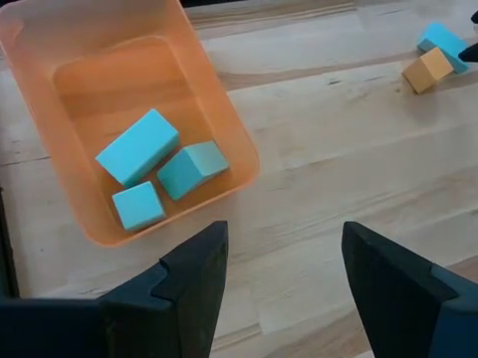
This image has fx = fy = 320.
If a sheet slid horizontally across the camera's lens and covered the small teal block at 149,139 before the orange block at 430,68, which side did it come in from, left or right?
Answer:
left
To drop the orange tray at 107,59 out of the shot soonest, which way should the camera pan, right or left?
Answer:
right
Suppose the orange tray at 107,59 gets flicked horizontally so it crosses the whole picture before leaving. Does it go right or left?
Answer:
right
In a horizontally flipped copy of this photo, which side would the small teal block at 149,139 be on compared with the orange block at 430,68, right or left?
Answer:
right
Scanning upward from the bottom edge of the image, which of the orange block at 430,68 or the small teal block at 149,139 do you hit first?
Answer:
the small teal block
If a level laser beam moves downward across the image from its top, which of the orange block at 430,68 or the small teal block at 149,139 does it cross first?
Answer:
the orange block
